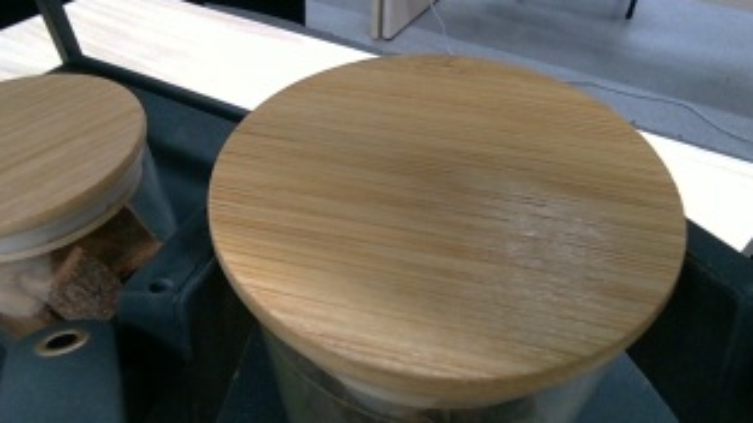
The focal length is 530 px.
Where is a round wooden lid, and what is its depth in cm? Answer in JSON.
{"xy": [448, 227], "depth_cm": 6.0}
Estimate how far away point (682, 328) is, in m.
0.07
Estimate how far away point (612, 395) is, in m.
0.18
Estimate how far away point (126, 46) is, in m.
0.38
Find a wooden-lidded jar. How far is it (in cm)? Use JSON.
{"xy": [15, 181], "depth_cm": 12.8}
